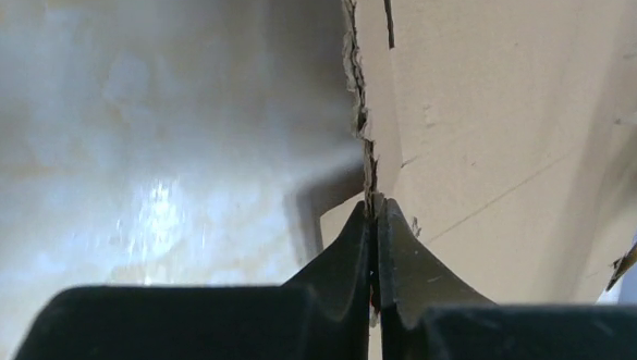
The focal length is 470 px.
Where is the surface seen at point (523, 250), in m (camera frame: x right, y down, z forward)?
(0.158, 0.055, 0.351)

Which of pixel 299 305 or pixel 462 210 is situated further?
pixel 462 210

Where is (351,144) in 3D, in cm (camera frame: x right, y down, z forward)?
(1.8, -1.9, 24.8)

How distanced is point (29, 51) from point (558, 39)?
30.0 cm

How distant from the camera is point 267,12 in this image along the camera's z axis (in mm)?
197

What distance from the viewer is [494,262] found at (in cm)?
33.0

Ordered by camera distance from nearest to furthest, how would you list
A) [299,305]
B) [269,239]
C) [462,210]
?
1. [299,305]
2. [269,239]
3. [462,210]

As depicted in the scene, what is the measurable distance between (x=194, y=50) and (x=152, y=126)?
3.2 cm

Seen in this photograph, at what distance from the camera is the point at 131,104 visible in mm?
173

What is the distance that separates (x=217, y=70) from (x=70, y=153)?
5.9cm

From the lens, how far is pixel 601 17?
12.96 inches

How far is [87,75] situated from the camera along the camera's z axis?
16.2 cm

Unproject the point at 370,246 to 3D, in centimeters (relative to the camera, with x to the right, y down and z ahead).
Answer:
(1.2, 1.5, 10.6)

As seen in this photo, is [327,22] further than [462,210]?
No

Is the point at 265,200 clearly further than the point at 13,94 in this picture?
Yes

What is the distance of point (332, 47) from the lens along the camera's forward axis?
0.735 feet

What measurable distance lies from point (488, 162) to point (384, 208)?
185 millimetres

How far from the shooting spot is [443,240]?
0.285m

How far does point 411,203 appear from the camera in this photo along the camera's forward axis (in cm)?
26.1

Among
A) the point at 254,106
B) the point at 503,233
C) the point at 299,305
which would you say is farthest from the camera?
the point at 503,233

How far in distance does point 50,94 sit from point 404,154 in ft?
0.526

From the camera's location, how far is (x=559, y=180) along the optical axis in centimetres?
35.7

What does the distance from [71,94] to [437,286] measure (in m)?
0.136
